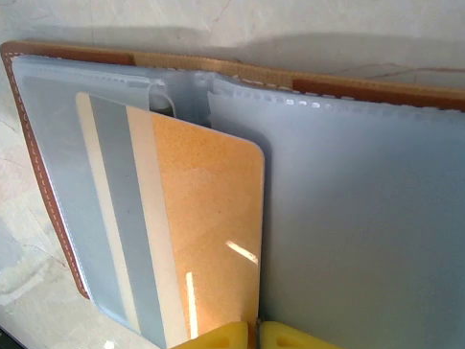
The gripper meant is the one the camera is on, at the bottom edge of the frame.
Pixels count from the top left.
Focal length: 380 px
- Report the card holder at (406, 286)'s offset above or below the gripper's aim line in the tool frame. (in inches) Reply in plain English.
- I'd say 1.3 in up.
- With respect to the gripper, is the card holder at (406, 286) located on the left or on the right? Reply in plain English.
- It's right for the card holder at (406, 286).
